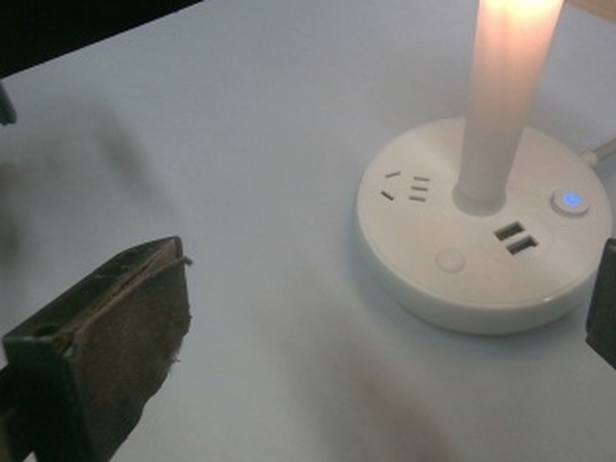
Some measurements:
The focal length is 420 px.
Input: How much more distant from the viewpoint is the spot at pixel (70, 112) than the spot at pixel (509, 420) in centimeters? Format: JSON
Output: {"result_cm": 17.4}
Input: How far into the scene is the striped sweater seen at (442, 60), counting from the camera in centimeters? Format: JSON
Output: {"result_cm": null}
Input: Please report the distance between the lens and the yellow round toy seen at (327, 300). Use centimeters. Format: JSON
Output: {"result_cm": null}
